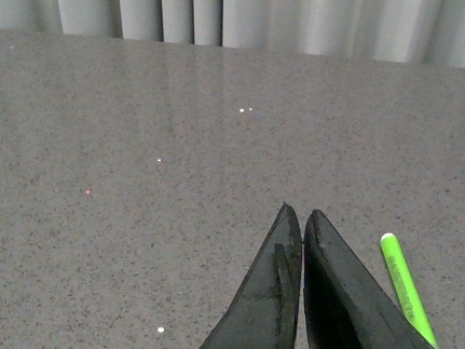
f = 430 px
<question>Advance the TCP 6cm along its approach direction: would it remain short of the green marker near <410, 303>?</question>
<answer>yes</answer>
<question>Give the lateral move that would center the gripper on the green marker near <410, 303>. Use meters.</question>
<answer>right: 0.101</answer>
